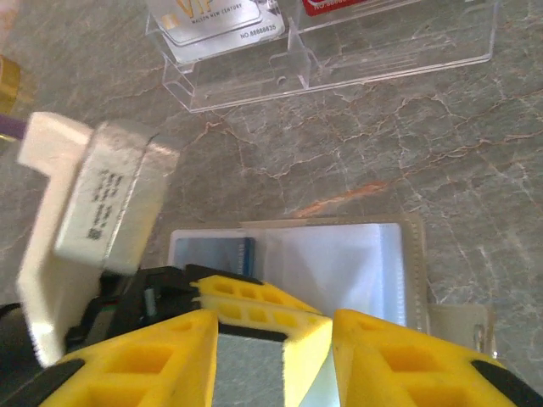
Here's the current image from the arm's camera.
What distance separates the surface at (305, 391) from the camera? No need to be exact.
Roughly 13 centimetres
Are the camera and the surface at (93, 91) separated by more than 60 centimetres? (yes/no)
No
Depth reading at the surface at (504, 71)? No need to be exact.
Roughly 16 centimetres
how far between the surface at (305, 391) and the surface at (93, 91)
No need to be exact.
Roughly 34 centimetres
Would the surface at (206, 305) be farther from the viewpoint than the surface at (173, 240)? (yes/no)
No
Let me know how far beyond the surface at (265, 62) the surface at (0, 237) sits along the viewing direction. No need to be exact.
Roughly 11 centimetres
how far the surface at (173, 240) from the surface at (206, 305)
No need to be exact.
Roughly 11 centimetres
